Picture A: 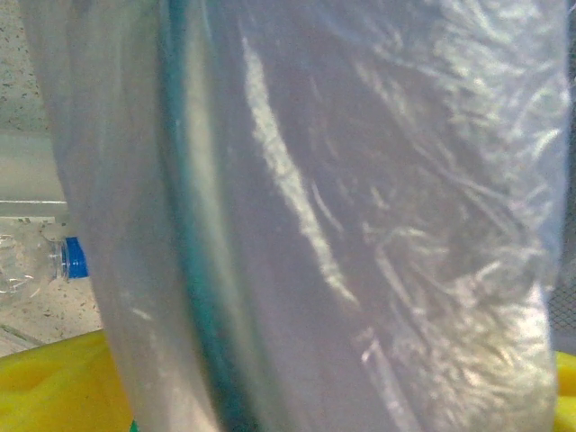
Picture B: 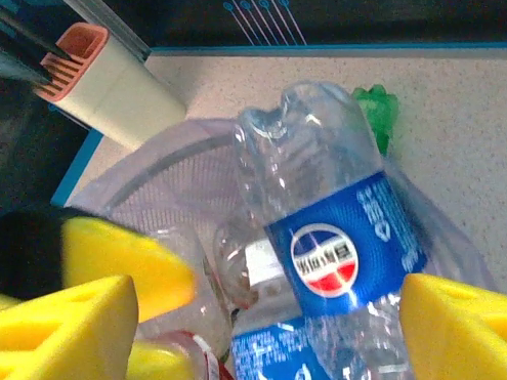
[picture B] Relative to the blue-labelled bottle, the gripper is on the left.
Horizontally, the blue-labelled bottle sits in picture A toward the left.
